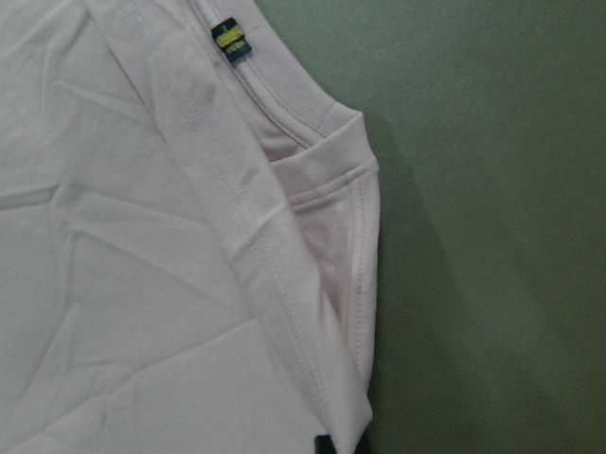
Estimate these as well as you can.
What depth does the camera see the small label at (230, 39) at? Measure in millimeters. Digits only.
190
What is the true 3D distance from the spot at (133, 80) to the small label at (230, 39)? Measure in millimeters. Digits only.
47
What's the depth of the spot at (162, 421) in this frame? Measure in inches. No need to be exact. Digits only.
8
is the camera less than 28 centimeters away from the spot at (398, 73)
Yes.
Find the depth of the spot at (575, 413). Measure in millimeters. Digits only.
179
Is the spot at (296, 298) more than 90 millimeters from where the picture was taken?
Yes.
